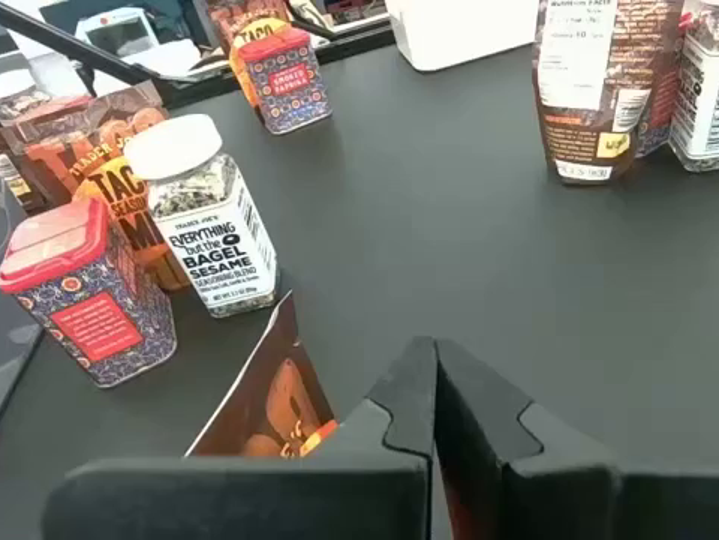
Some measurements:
In the camera view, does sliding the white-lidded jar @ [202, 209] toward the red lid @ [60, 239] mean moving it left or right? Format: JSON
Answer:
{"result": "left"}
In the camera image, which way should you not move to go from the red lid toward the thin brown foil spice pouch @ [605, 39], right or left? Format: JSON
Answer:
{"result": "left"}
If your gaze crosses the photo side to side and lands on the white-lidded jar later than the thin brown foil spice pouch, which edge is it heading toward, left or right? Format: JSON
Answer:
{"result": "left"}
